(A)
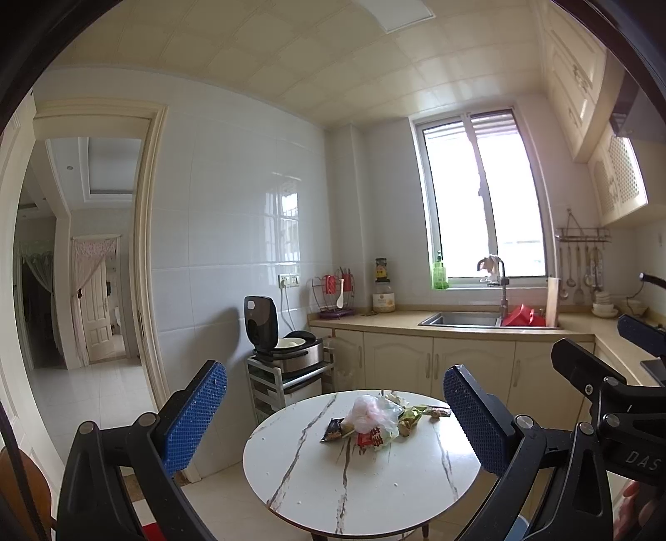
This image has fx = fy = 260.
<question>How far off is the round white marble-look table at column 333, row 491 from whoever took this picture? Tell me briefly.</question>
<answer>Maybe 0.35 m.</answer>
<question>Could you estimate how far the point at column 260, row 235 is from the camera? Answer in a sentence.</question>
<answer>That's 1.49 m.</answer>
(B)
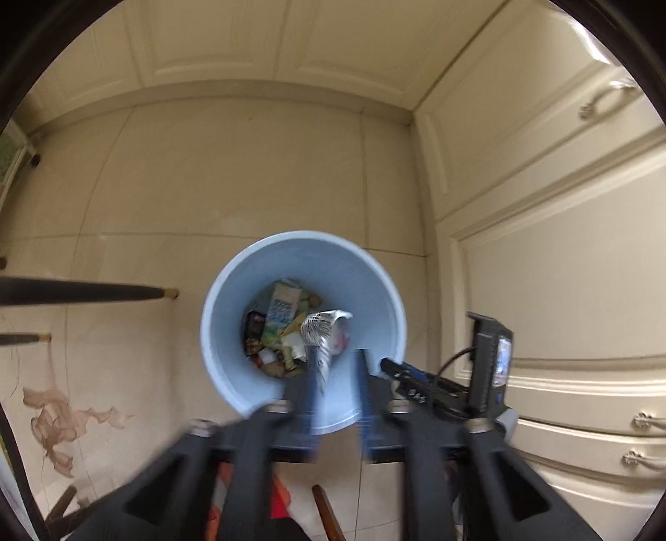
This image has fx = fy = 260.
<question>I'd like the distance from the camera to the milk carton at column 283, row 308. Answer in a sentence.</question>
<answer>Its depth is about 0.49 m.</answer>
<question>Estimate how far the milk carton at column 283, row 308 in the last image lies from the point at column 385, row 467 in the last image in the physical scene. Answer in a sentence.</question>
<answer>I get 0.47 m.</answer>
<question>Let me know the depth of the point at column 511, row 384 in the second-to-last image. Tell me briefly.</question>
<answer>Depth: 0.99 m.</answer>
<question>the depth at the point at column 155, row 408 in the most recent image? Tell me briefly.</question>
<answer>Maybe 0.44 m.</answer>
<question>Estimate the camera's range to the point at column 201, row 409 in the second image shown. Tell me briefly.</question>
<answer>0.47 m, roughly.</answer>
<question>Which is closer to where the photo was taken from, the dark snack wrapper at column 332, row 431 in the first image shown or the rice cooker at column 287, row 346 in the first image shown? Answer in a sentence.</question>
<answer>The nearer one is the dark snack wrapper.</answer>
